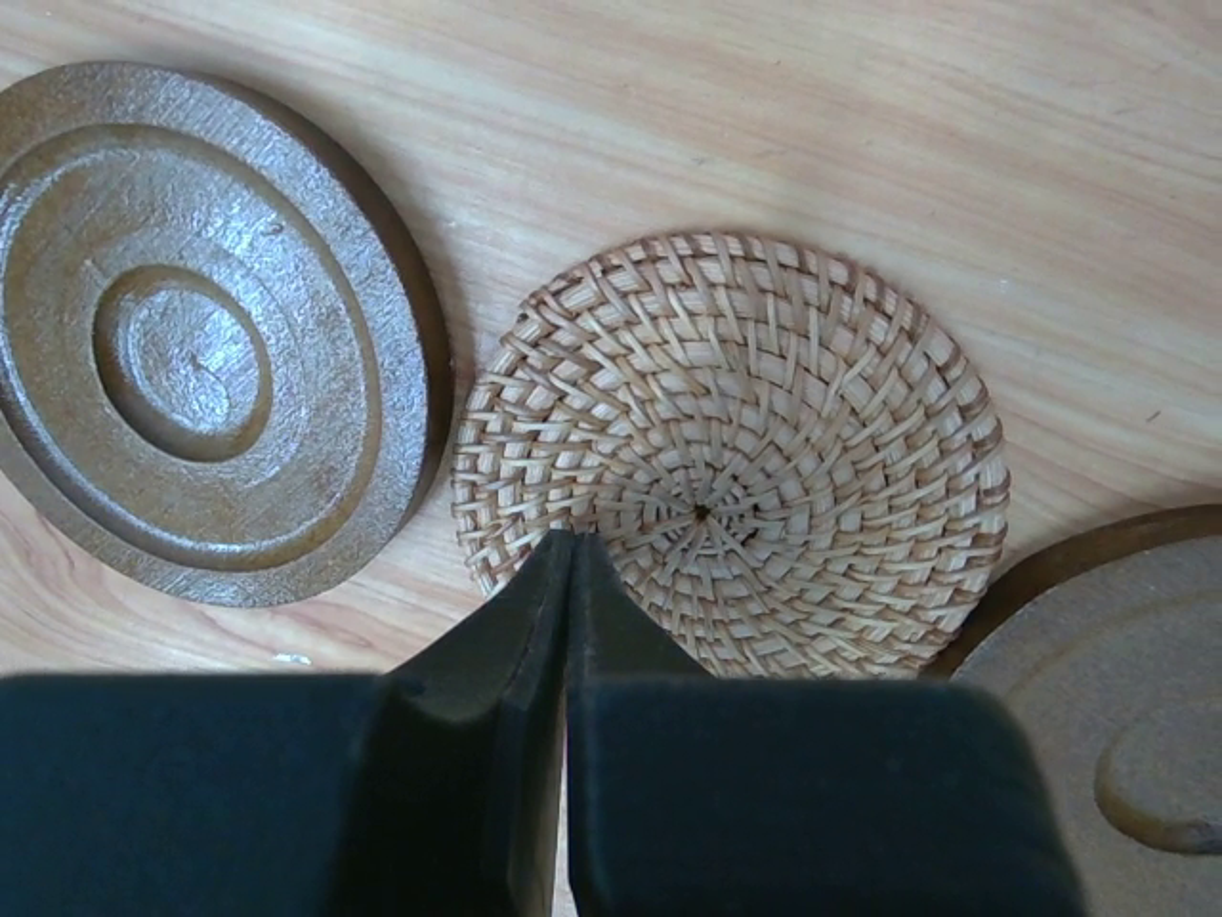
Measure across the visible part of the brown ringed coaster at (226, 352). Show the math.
Actual size ≈ 10.7 cm
Edge pixels: (225, 83), (225, 602)
Size in the image = 602 - 83 = 519 px
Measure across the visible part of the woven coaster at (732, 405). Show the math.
Actual size ≈ 10.1 cm
Edge pixels: (493, 365), (1001, 545)
Size in the image = √((1001 - 493)² + (545 - 365)²) = 539 px
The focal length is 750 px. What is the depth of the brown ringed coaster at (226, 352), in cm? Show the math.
Depth = focal length · actual size / size in the image = 750 · 10.7 / 519 = 15.5 cm
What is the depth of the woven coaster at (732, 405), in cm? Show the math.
Depth = focal length · actual size / size in the image = 750 · 10.1 / 539 = 14.1 cm
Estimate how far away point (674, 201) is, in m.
0.129
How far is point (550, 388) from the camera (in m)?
0.140
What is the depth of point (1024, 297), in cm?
12.5
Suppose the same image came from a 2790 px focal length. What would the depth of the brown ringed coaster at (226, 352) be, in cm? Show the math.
Depth = focal length · actual size / size in the image = 2790 · 10.7 / 519 = 57.5 cm
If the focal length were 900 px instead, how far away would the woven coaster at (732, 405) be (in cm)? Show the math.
Depth = focal length · actual size / size in the image = 900 · 10.1 / 539 = 16.9 cm
